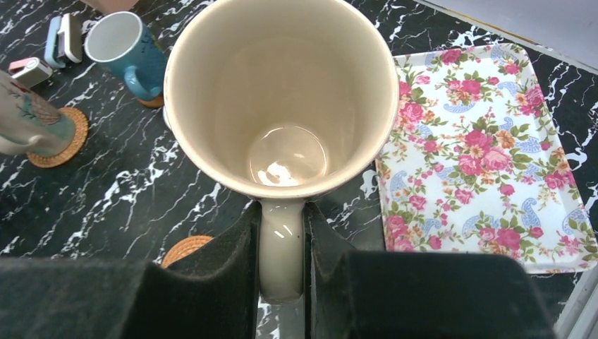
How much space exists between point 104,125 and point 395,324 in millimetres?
568

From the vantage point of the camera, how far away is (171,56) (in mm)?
119

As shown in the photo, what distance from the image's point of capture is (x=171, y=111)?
114 mm

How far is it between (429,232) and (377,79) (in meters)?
0.280

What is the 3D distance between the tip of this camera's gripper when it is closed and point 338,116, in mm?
55

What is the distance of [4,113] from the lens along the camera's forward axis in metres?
0.379

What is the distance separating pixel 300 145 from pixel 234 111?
0.142ft

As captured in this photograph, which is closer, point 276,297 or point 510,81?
point 276,297

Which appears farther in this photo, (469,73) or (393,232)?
(469,73)

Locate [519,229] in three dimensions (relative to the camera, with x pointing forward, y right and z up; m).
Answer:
(0.340, 0.247, -0.064)

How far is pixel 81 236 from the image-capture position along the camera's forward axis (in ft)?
1.395

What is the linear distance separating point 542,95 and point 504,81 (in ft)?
0.158

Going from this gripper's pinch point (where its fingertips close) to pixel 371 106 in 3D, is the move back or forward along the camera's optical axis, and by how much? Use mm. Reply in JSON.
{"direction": "back", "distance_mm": 20}

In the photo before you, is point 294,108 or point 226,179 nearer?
point 226,179

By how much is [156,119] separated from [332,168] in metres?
0.401

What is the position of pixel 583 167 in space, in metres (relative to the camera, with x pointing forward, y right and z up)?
(0.356, 0.334, 0.006)

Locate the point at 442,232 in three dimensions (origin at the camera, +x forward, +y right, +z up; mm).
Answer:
(352, 165, -69)

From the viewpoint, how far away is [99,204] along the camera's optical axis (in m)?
0.439

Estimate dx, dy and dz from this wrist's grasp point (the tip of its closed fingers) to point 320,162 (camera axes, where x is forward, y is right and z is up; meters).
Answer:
(0.026, 0.020, 0.024)

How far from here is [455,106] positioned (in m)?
0.404

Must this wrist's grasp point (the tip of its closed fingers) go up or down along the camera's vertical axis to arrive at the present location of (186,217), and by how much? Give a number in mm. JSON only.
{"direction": "down", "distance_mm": 42}

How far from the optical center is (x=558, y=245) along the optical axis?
33.0 cm

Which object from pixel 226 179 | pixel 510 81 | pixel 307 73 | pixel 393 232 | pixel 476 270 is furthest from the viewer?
pixel 510 81

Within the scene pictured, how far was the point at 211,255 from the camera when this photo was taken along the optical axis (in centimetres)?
8.2

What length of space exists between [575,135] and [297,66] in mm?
403

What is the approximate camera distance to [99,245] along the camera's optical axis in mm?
416

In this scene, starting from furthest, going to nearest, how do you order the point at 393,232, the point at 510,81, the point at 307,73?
the point at 510,81 > the point at 393,232 > the point at 307,73
